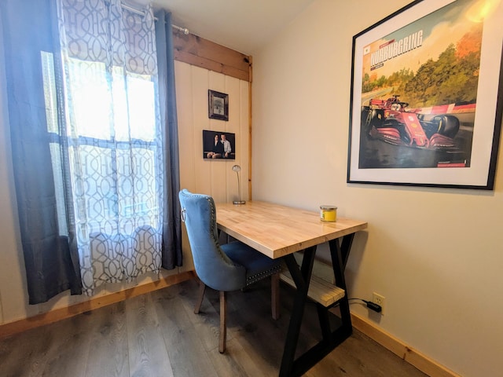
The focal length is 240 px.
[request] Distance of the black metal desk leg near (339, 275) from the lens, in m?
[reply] Approximately 1.516 m.
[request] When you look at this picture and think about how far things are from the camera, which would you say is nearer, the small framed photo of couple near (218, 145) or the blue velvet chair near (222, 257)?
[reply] The blue velvet chair, I think.
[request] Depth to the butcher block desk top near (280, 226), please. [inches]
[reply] Roughly 56.6 in from the viewpoint.
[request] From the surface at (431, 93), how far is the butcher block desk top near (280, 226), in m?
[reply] That's roughly 1.044 m.
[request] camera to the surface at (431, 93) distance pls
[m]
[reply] It's 1.234 m away.
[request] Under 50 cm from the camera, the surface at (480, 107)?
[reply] no
